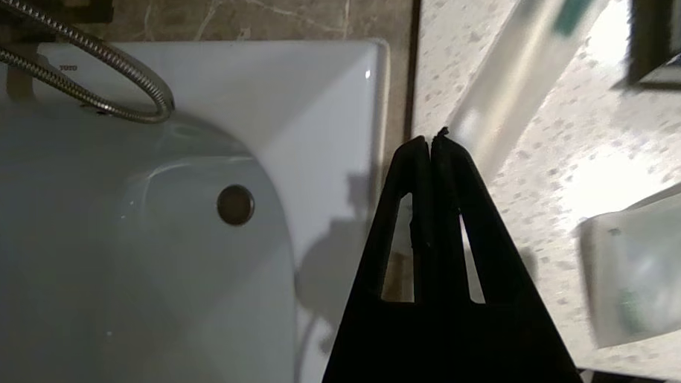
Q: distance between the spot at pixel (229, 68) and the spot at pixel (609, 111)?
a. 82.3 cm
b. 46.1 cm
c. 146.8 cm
b.
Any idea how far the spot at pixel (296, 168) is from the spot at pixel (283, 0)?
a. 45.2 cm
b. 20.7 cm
b.
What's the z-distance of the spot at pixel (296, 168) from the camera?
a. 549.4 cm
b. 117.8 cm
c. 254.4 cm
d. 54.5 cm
d.
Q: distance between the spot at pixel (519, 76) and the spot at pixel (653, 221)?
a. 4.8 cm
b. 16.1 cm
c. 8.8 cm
c.
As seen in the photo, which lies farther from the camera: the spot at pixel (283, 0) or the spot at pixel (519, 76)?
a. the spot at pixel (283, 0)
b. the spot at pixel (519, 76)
a.
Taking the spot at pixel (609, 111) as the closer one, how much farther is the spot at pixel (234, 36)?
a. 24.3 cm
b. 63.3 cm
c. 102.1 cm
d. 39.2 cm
d.
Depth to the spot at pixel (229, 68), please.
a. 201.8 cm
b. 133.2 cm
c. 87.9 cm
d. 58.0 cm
d.
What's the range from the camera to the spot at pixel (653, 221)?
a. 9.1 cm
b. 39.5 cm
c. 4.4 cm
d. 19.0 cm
d.
